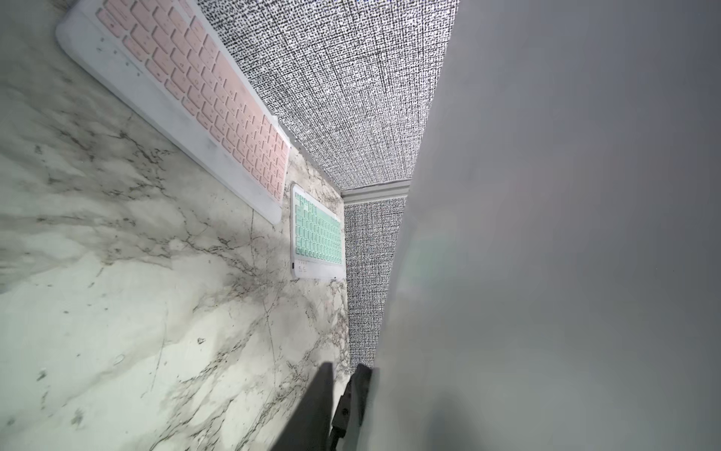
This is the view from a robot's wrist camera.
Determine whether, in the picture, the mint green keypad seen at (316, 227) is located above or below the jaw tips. In the picture, the mint green keypad seen at (316, 227) is above the jaw tips.
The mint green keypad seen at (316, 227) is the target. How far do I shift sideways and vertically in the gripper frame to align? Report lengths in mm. It's 104 millimetres left and 140 millimetres down.
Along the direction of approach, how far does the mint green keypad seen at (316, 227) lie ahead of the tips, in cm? 39.5 centimetres more.
